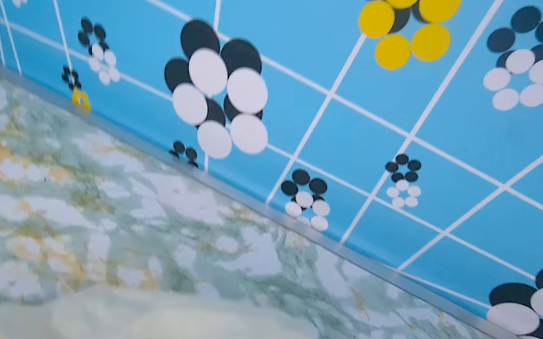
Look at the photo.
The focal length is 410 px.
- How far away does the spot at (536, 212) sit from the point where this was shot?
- 48.4 cm from the camera.
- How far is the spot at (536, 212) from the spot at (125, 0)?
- roughly 53.0 cm
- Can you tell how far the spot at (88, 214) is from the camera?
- It's 47.9 cm away.
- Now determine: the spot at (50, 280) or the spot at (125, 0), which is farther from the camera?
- Probably the spot at (125, 0).
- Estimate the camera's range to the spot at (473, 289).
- 55.8 cm, roughly.
